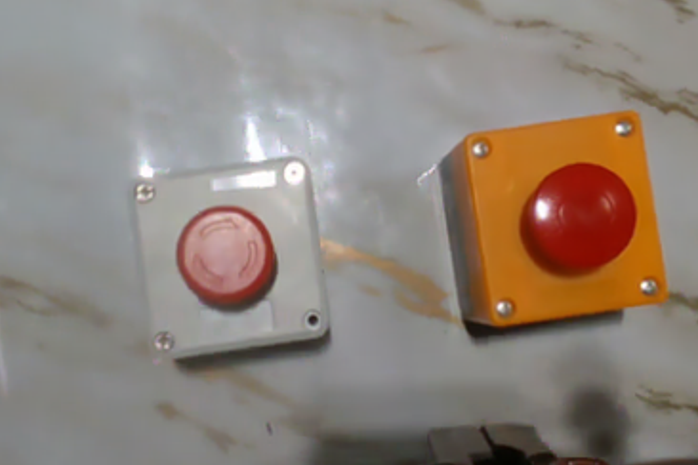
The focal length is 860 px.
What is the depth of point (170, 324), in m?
0.330
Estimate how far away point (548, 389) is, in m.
0.405
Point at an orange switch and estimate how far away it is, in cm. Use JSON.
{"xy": [561, 220], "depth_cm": 32.3}
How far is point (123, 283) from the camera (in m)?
0.398
